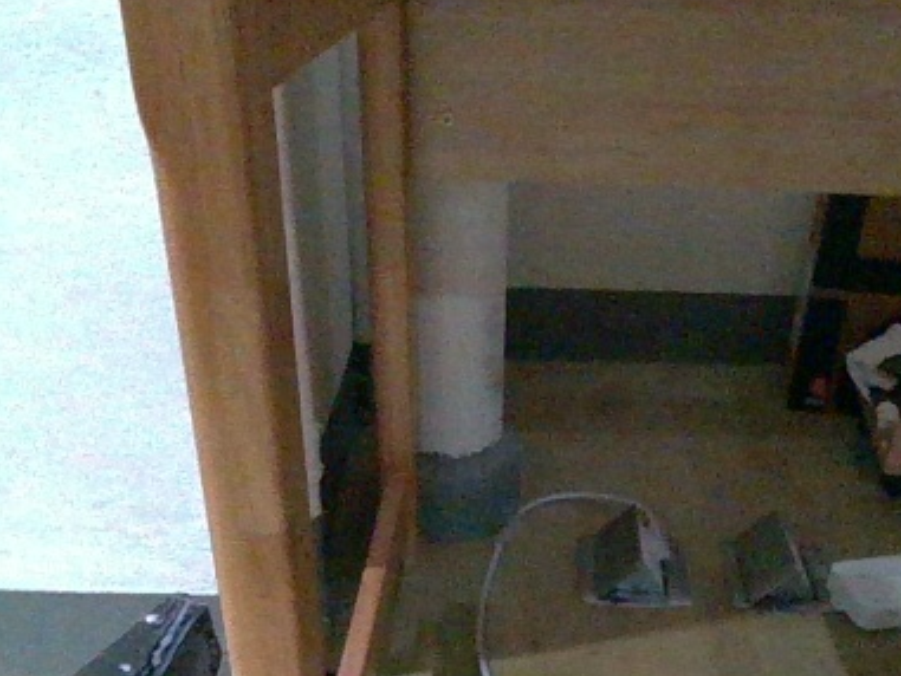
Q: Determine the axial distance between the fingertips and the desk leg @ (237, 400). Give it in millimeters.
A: 233 millimeters
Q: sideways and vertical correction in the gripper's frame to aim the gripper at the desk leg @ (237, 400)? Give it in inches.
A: left 4.4 inches, down 3.7 inches
